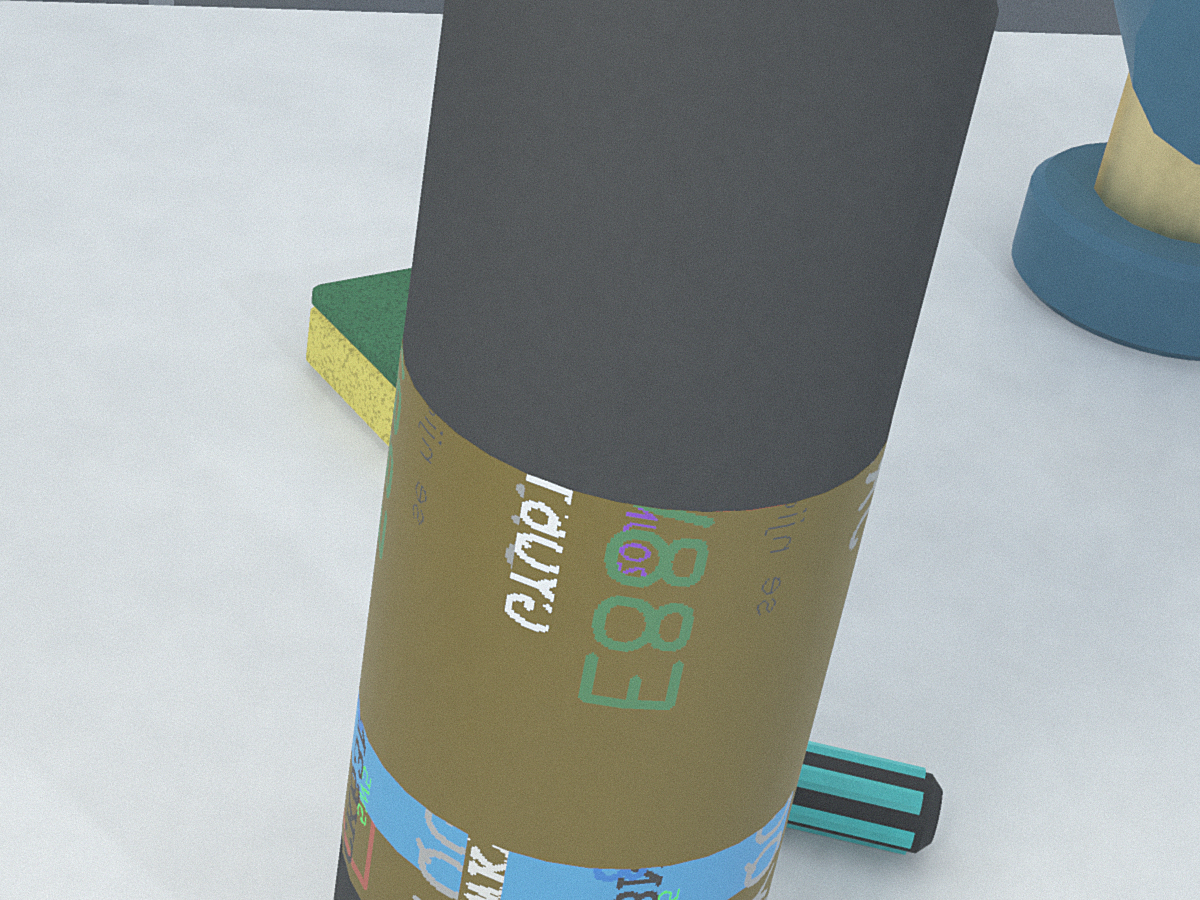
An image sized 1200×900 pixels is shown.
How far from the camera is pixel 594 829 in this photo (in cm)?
40.9

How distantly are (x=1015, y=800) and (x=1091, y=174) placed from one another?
0.311m

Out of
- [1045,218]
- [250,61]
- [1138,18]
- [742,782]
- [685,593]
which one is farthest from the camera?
[250,61]

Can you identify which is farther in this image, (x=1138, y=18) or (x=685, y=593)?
(x=1138, y=18)

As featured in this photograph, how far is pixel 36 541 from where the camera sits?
1.954 ft

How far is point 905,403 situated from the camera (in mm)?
724

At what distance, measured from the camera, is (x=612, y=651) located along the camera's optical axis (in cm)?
38.8

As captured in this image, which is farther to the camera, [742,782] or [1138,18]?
[1138,18]

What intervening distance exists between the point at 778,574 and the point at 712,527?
1.9 centimetres

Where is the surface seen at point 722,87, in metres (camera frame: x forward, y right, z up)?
(0.332, 0.018, 0.052)

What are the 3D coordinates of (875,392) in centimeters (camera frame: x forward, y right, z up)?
(38.0, 4.6, 0.9)

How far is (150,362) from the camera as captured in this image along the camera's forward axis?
677mm

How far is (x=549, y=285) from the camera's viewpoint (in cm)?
35.7

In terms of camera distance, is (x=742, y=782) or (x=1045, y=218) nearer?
(x=742, y=782)

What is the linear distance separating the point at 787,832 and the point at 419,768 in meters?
0.152

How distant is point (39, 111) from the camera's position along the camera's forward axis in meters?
0.803

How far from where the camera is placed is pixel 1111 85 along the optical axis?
978 millimetres

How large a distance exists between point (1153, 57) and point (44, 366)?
35.7 cm

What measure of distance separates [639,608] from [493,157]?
3.16 inches

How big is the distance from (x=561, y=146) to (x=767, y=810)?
14.5 centimetres

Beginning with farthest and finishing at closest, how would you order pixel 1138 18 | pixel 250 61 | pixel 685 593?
pixel 250 61 → pixel 1138 18 → pixel 685 593

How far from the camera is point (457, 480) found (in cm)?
38.5

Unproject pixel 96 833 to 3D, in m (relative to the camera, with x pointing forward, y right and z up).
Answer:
(0.510, -0.112, -0.085)
